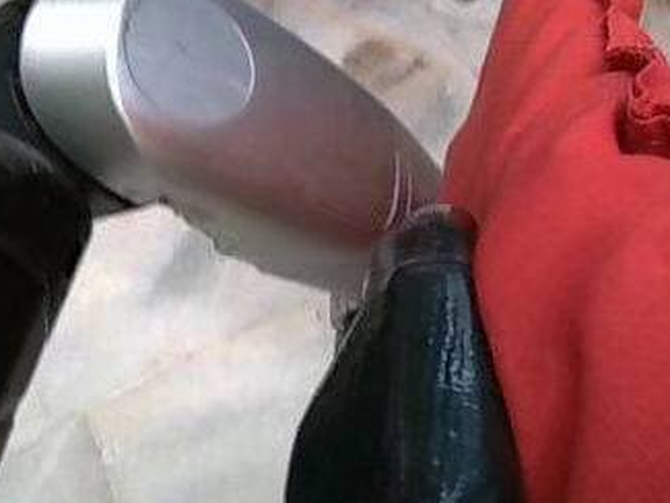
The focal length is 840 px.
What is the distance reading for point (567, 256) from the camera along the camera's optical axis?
69 millimetres

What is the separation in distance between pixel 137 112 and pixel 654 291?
0.240 m

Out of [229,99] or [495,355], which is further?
[229,99]

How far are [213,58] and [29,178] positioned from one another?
0.080 meters

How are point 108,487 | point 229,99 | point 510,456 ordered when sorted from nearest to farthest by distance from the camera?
point 510,456, point 229,99, point 108,487

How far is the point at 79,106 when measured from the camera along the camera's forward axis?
284 mm

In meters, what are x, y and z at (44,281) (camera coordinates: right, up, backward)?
(-0.085, -0.008, -0.261)

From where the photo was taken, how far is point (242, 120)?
1.015ft

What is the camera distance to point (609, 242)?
69 millimetres

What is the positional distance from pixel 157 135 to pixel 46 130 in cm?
3.8

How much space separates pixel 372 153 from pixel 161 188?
9.9cm

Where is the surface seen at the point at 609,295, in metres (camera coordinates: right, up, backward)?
(0.021, -0.003, -0.064)

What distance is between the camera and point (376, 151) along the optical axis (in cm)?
36.7

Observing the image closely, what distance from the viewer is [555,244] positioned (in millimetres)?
71

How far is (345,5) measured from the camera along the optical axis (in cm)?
124.6

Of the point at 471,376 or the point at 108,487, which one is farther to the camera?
the point at 108,487

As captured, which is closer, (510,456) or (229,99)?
(510,456)

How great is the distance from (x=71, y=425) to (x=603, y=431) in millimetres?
1007

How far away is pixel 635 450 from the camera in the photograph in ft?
0.188

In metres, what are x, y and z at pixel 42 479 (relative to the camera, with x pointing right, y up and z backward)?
(-0.313, -0.242, -0.981)

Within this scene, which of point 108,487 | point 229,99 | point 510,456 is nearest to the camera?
point 510,456

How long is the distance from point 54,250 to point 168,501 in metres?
0.718

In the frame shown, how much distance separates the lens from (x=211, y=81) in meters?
0.302
